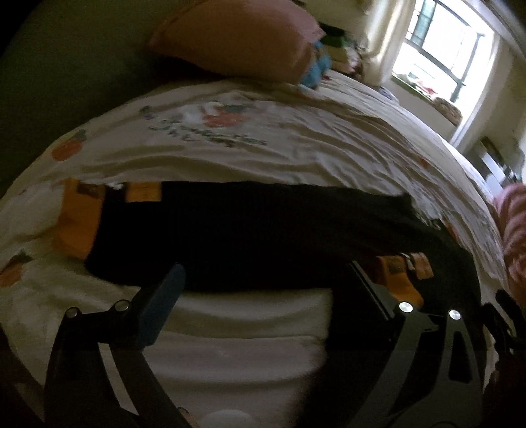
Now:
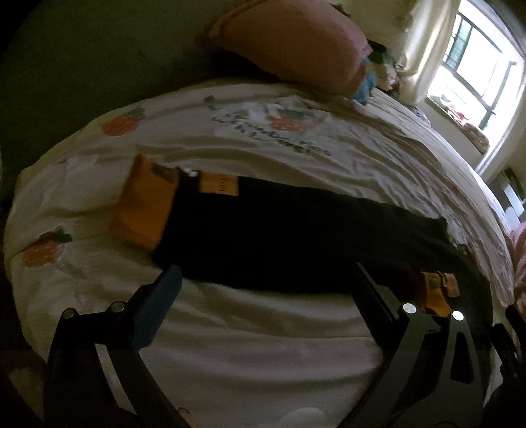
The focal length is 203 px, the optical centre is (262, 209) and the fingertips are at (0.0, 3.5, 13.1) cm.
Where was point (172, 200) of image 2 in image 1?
[100, 214]
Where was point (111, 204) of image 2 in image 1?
[54, 225]
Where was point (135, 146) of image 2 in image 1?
[79, 166]
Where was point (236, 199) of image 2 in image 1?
[160, 204]
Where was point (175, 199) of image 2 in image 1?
[103, 213]
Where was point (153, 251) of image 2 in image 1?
[85, 261]
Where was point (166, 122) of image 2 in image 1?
[106, 140]
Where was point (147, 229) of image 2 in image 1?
[80, 243]
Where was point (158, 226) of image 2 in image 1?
[89, 239]
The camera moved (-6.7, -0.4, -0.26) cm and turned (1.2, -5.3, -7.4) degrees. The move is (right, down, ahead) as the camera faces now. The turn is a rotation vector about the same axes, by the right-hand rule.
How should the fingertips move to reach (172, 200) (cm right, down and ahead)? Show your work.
In image 1: (100, 214)
Lens distortion: too large to triangulate
Depth ≈ 17.8 cm
Right of the camera ≈ -8.5 cm
Down from the camera ≈ -0.9 cm
From the fingertips = (right, down, depth) − fingertips = (-8.5, -0.9, 17.8) − (0.0, 3.5, 13.1) = (-8.5, -4.4, 4.7) cm
Would the fingertips close on that exact spot? no
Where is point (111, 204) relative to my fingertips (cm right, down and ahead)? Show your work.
In image 1: (54, 225)
Lens distortion: too large to triangulate
Depth ≈ 16.4 cm
Right of the camera ≈ -15.3 cm
Down from the camera ≈ -0.5 cm
From the fingertips = (right, down, depth) − fingertips = (-15.3, -0.5, 16.4) − (0.0, 3.5, 13.1) = (-15.3, -4.0, 3.3) cm
Would the fingertips close on that exact spot? no
